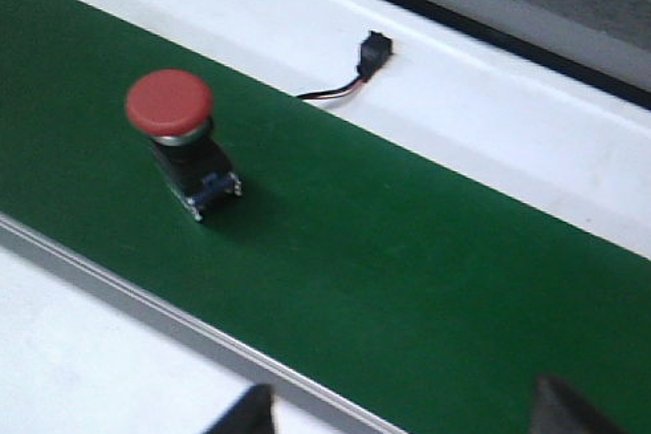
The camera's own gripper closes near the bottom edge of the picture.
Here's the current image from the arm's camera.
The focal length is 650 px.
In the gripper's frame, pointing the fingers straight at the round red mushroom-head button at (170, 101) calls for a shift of 11.2 centimetres left and 2.9 centimetres up.
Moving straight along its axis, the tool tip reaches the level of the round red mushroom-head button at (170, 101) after 21.2 centimetres.
